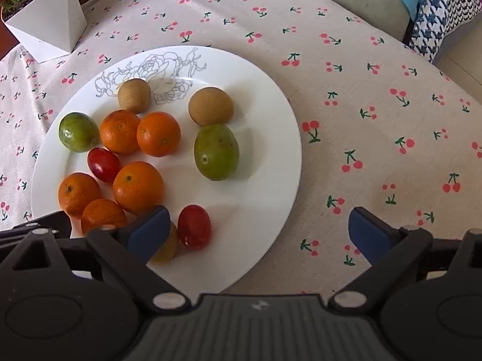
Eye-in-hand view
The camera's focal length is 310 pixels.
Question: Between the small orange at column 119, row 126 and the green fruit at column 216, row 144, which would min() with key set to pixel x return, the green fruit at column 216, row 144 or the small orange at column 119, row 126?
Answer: the small orange

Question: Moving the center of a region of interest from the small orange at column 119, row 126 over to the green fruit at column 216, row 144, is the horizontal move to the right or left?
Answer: right

